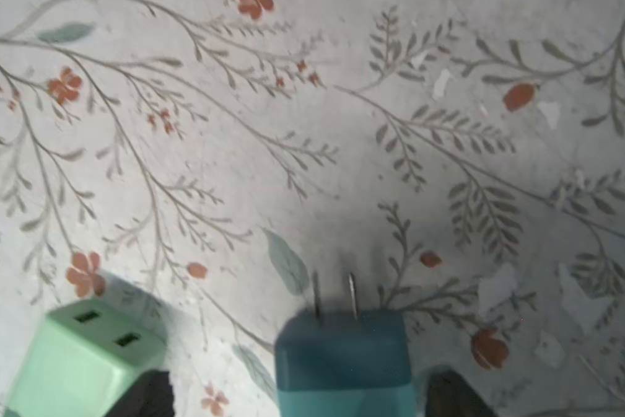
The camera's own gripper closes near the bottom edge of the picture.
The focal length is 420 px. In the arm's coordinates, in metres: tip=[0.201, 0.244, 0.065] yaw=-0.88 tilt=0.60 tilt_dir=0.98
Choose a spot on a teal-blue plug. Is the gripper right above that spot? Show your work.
Teal-blue plug: pixel (348, 408)
Going straight down, the gripper lands at: (328, 355)
Error right in the picture ≈ 0.005 m
Error up in the picture ≈ -0.013 m
Picture right, in the arm's axes = (cos(yaw), sin(yaw)) = (cos(-0.88), sin(-0.88)) = (0.637, -0.771)
Picture up, in the arm's axes = (-sin(yaw), cos(yaw)) = (0.771, 0.637)
Move = error right × picture right + error up × picture up = 0.005 × (0.637, -0.771) + (-0.013) × (0.771, 0.637) = (-0.007, -0.012) m
New position = tip + move = (0.201, 0.244) + (-0.007, -0.012) = (0.194, 0.232) m
Length of the move = √((-0.007)² + (-0.012)²) = 0.014 m
Lined up (within 0.02 m)? 0.014 < 0.02, so yes
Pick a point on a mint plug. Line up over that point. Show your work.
Mint plug: pixel (78, 378)
Going straight down, the gripper lands at: (328, 355)
Error right in the picture ≈ -0.086 m
Error up in the picture ≈ -0.015 m
Picture right, in the arm's axes = (cos(yaw), sin(yaw)) = (cos(-0.88), sin(-0.88)) = (0.637, -0.771)
Picture up, in the arm's axes = (-sin(yaw), cos(yaw)) = (0.771, 0.637)
Move = error right × picture right + error up × picture up = -0.086 × (0.637, -0.771) + (-0.015) × (0.771, 0.637) = (-0.066, 0.057) m
New position = tip + move = (0.201, 0.244) + (-0.066, 0.057) = (0.135, 0.301) m
Length of the move = √((-0.066)² + 0.057²) = 0.087 m
Lined up before the move (within 0.02 m)? 0.087 ≥ 0.02, so no
